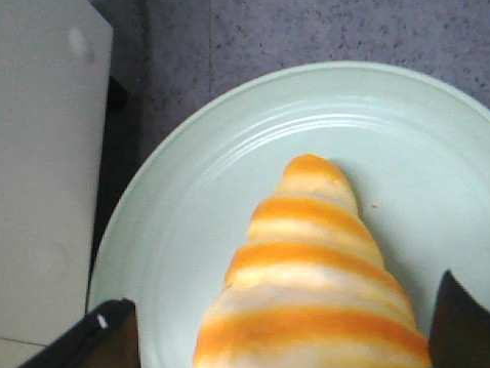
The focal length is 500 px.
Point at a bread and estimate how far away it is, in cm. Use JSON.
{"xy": [311, 320], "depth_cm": 15.5}
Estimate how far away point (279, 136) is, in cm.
25.2
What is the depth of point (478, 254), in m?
0.199
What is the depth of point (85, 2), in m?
0.279
